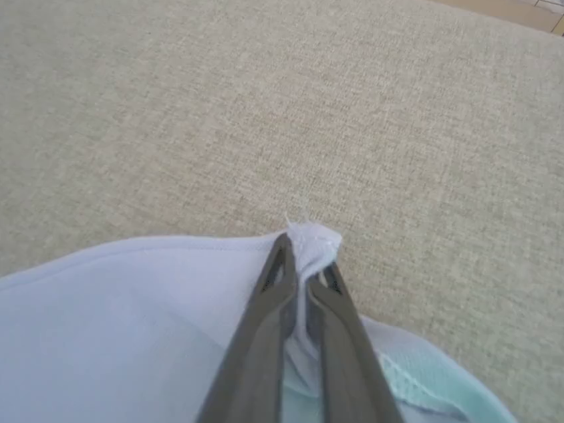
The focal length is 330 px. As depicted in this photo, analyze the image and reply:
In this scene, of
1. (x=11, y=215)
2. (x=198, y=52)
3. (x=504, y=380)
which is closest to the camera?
(x=504, y=380)

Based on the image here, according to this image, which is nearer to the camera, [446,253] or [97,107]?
[446,253]

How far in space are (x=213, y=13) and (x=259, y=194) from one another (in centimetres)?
11.5

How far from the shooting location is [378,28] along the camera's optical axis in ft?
0.56

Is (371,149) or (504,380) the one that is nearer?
(504,380)

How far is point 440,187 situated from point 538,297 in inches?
2.03

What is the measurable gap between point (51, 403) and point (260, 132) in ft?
0.41

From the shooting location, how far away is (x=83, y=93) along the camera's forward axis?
0.16m

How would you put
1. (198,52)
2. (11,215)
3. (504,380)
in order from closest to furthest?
1. (504,380)
2. (11,215)
3. (198,52)

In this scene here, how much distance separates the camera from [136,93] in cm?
15.8

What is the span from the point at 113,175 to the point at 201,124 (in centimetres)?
4.4

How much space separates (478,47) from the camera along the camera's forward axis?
16.3 centimetres

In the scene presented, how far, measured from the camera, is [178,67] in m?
0.16

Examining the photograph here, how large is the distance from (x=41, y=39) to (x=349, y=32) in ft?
0.55

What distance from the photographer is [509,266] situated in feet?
0.39

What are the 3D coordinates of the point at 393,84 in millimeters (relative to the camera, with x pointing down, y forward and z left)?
(-60, 154, -53)

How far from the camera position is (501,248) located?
120 millimetres

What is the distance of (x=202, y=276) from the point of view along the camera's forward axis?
0.12 meters

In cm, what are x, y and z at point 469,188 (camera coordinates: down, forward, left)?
(-0.9, 13.0, -7.5)

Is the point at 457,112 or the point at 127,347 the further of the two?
the point at 457,112

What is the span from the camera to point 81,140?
0.15 metres

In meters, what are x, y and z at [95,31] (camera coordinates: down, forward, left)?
(-0.098, 0.178, 0.101)

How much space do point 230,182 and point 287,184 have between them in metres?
0.02
